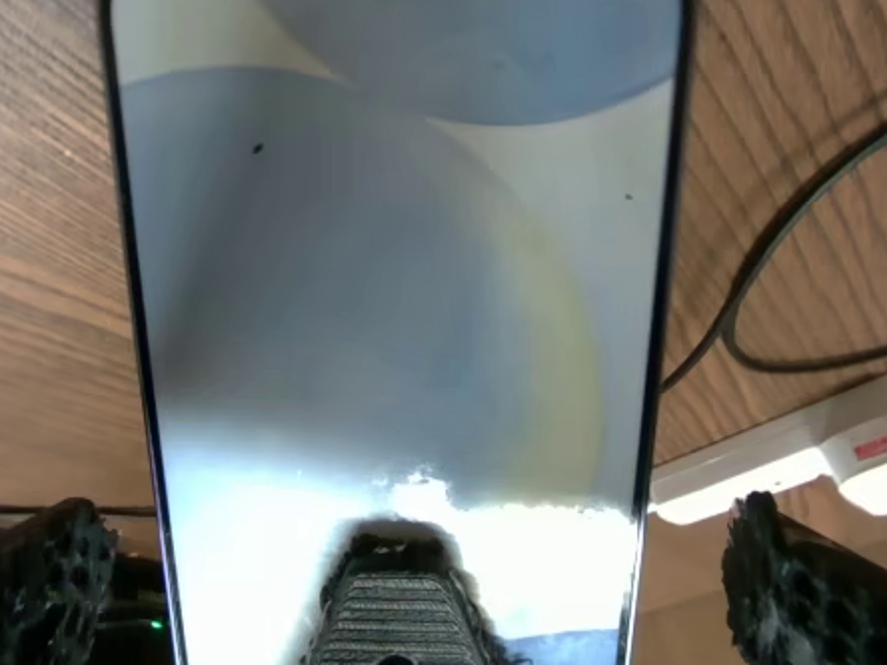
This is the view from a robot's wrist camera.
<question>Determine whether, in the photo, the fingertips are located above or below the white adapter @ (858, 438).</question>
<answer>In the photo, the fingertips are below the white adapter @ (858, 438).</answer>
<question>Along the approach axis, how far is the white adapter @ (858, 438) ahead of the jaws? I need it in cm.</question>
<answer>About 20.5 centimeters, forward only.</answer>
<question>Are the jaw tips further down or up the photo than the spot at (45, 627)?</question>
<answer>In the photo, the jaw tips appear further up.</answer>
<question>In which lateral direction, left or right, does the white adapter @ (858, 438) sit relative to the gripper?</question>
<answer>For the white adapter @ (858, 438), it's right.</answer>
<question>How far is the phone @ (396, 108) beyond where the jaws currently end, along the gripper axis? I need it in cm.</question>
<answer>Looks like 0.8 centimeters.</answer>
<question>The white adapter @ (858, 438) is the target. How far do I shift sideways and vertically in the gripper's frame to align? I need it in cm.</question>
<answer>Go 22.8 centimeters to the right and 14.0 centimeters down.</answer>
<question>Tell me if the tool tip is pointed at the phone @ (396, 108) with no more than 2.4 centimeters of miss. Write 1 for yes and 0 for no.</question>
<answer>0</answer>
